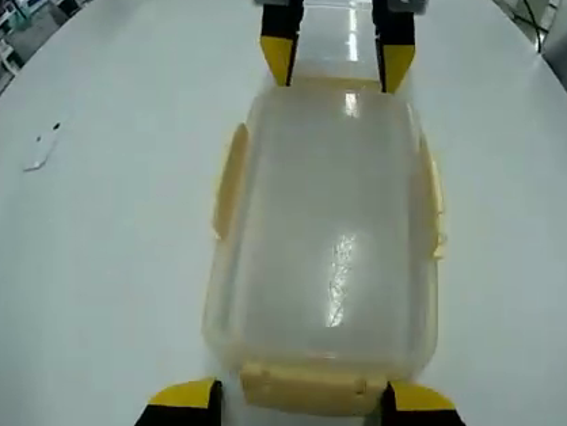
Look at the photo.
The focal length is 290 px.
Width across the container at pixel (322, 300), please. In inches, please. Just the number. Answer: 4
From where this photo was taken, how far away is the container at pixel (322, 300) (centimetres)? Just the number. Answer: 13
